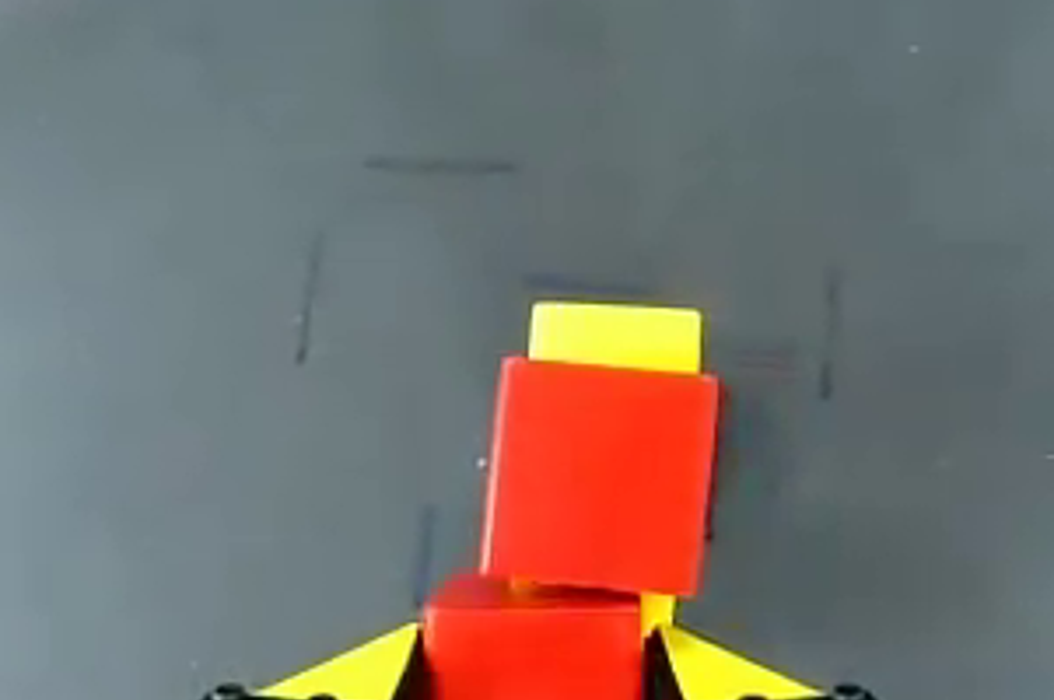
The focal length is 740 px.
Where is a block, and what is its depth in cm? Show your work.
Location: (600, 453)
Opposite edges: (588, 587), (610, 368)
Span in the image = √((610 − 588)² + (587 − 368)²) = 220 px
Physical span ≈ 3.0 cm
Distance = focal length × physical span / span in the image = 740 × 3.0 / 220 = 10.1 cm
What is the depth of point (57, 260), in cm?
24.3
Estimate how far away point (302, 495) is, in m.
0.223
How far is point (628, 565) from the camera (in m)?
0.096
